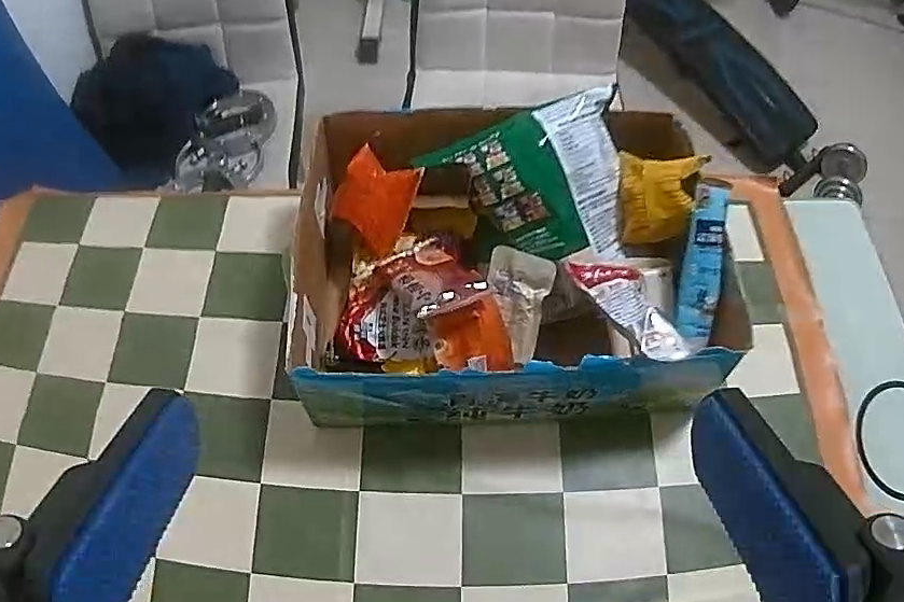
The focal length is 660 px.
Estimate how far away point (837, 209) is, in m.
0.664
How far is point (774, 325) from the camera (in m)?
0.567
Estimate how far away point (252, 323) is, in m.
0.562
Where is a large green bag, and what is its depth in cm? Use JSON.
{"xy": [533, 176], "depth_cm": 51.4}
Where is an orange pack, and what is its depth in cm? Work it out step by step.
Pixel: (373, 196)
Endpoints: (338, 185), (407, 220)
Size in pixels = √((407 - 338)² + (220 - 185)²) = 77 px
Actual size ≈ 6.7 cm
Depth = focal length · actual size / size in pixels = 660 · 6.7 / 77 = 57.4 cm
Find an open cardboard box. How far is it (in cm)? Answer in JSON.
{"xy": [501, 400], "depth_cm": 45.9}
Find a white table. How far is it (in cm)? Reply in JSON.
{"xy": [901, 444], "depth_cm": 48.4}
